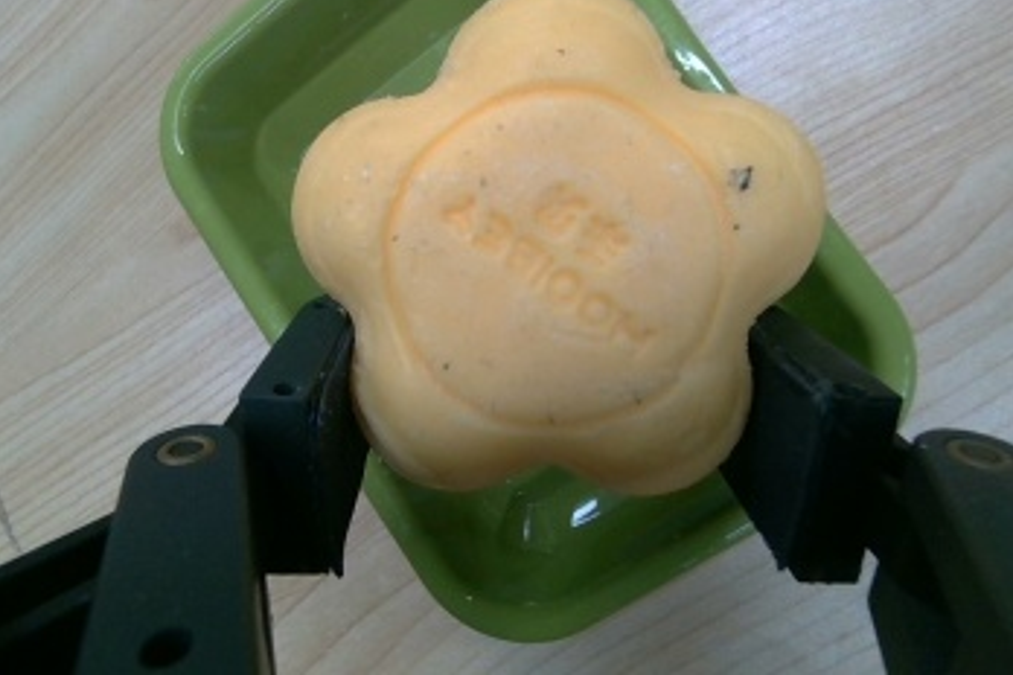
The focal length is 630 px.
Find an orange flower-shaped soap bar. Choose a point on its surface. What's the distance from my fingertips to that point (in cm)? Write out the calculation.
Where the fingertips would meet: pixel (528, 337), depth ≈ 11.2 cm
Orange flower-shaped soap bar: pixel (560, 210), depth ≈ 6.2 cm
Forward = object depth - fingertip depth = 6.2 - 11.2 = -5.0 cm
Right of the fingertips ≈ -0.1 cm
Down from the fingertips ≈ -1.3 cm
Straight-line distance = √(forward² + right² + down²) = √((-5.0)² + (-0.1)² + (-1.3)²) = 5.2 cm
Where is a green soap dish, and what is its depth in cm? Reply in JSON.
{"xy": [537, 551], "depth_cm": 12.6}
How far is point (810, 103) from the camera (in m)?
0.130
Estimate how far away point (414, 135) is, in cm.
6.6
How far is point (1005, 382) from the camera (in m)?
0.125
